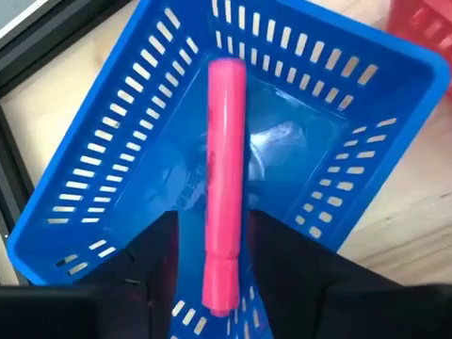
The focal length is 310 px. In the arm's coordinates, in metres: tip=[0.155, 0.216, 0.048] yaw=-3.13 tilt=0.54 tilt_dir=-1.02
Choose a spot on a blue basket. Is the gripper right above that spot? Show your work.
Blue basket: pixel (120, 188)
Spot straight below the gripper: (231, 221)
Gap right in the image ≈ -0.067 m
Gap up in the image ≈ 0.017 m
Image right, in the arm's axes = (cos(yaw), sin(yaw)) = (cos(-3.13), sin(-3.13)) = (-1.000, -0.012)
Image up, in the arm's axes = (-sin(yaw), cos(yaw)) = (0.012, -1.000)
Move = gap right × image right + gap up × image up = -0.067 × (-1.000, -0.012) + 0.017 × (0.012, -1.000) = (0.067, -0.016) m
New position = tip + move = (0.155, 0.216) + (0.067, -0.016) = (0.222, 0.200) m
Distance to move = √(0.067² + (-0.016)²) = 0.069 m
Lined up (within 0.02 m)? 0.069 ≥ 0.02, so no
